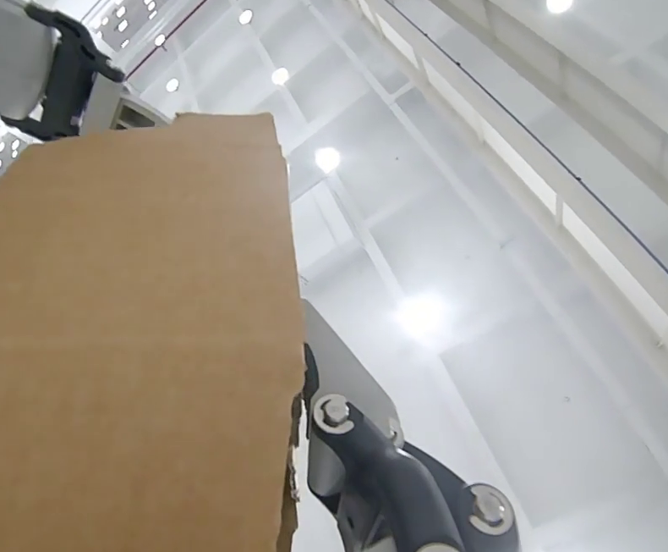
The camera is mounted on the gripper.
further back: point [212, 18] or point [104, 258]:
point [212, 18]
distance from point [104, 258] to point [539, 74]:
6.1 meters
depth at point [536, 109]:
5.1 meters
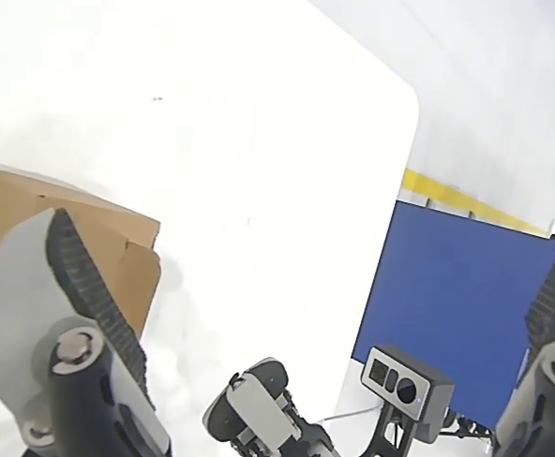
distance from point [37, 25] to point [395, 354]:
0.3 meters
depth at point [415, 375]:
0.3 meters
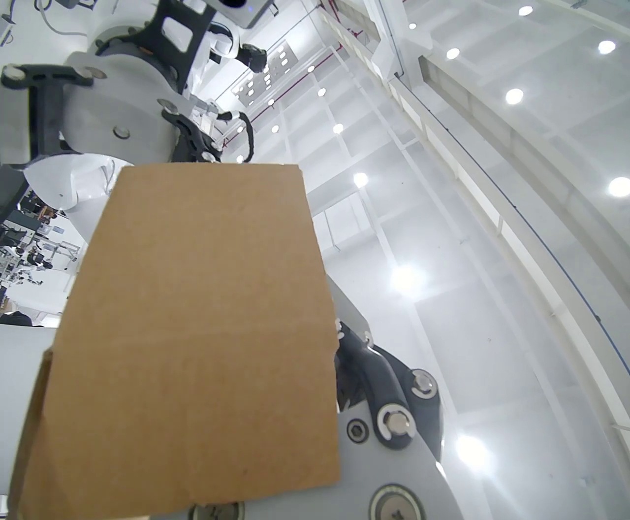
distance from point [500, 449] to point [511, 364]:
1.3 meters
depth at point [399, 190]:
5.6 meters
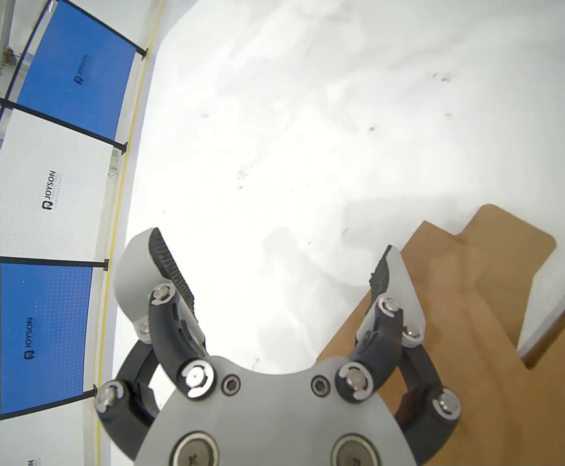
distance from point [246, 185] to point [118, 121]:
3.1 meters
depth at point [84, 230]:
2.1 meters
